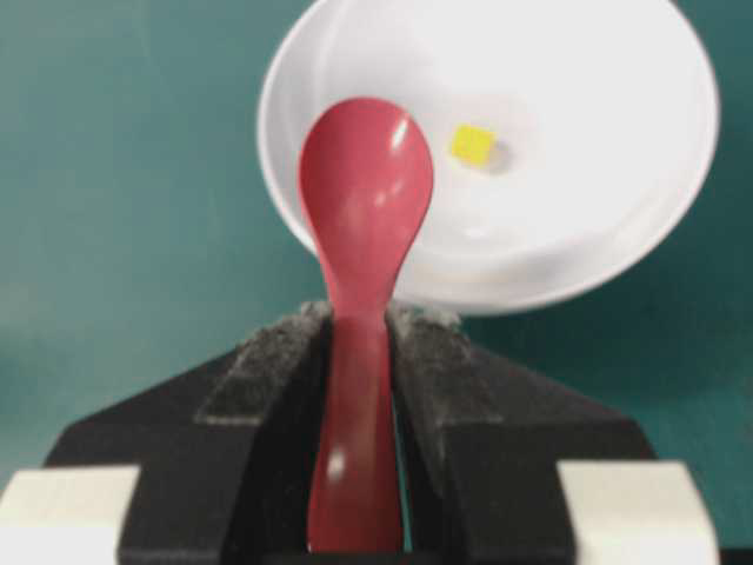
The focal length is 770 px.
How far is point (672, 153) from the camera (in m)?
0.26
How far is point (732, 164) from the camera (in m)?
0.32
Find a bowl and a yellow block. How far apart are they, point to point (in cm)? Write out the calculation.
Bowl: at (594, 93), depth: about 29.6 cm
Yellow block: at (474, 141), depth: about 30.4 cm
Offset in the image plane: about 4.9 cm
Depth offset = 30.4 - 29.6 = 0.8 cm
Straight-line distance = sqrt(offset in the image plane^2 + depth offset^2) = sqrt(4.9^2 + 0.8^2) = 5.0 cm
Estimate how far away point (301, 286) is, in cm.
31.6
